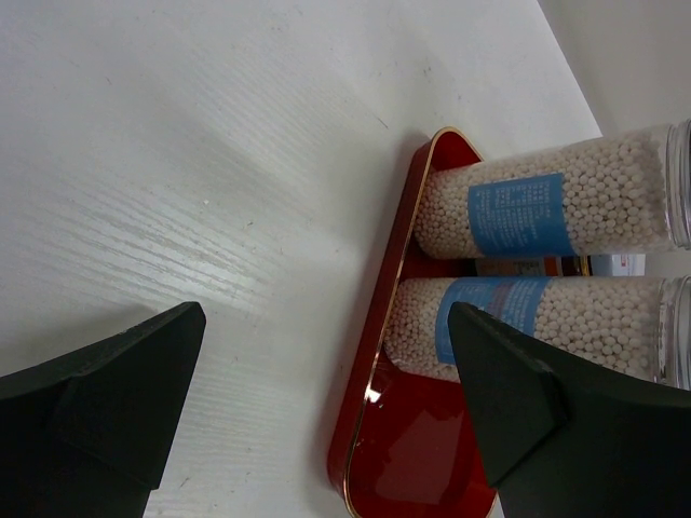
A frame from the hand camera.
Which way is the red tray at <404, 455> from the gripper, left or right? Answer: Right.
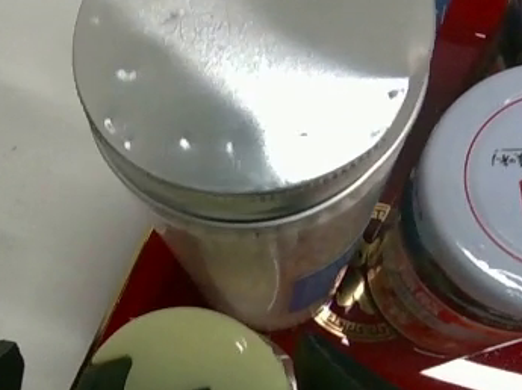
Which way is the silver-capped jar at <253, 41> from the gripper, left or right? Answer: Right.
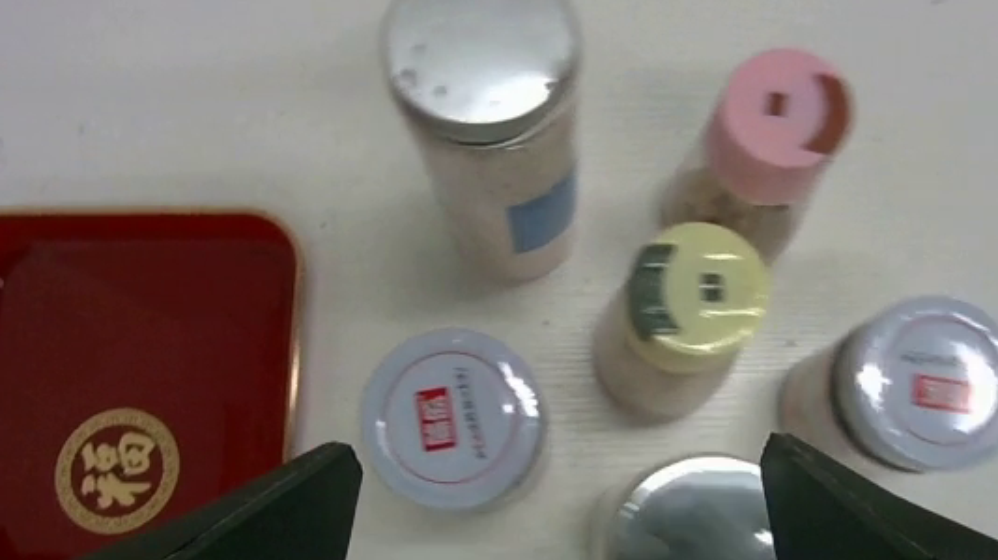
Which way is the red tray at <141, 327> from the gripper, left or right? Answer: Left.
